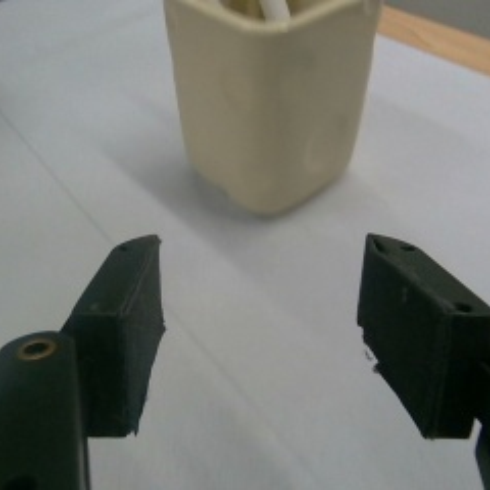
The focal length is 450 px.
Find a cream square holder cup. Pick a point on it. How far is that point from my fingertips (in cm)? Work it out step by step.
Where the fingertips would meet: at (256, 270), depth ≈ 11.2 cm
Cream square holder cup: at (272, 76), depth ≈ 17.7 cm
Ahead = object depth − fingertip depth = 17.7 − 11.2 = 6.5 cm
Right of the fingertips ≈ 1.1 cm
Down from the fingertips ≈ -7.4 cm
Total distance = √(ahead² + right² + down²) = √(6.5² + 1.1² + (-7.4)²) = 9.9 cm
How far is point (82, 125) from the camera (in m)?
0.320
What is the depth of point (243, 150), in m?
0.211
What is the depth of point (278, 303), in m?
0.211
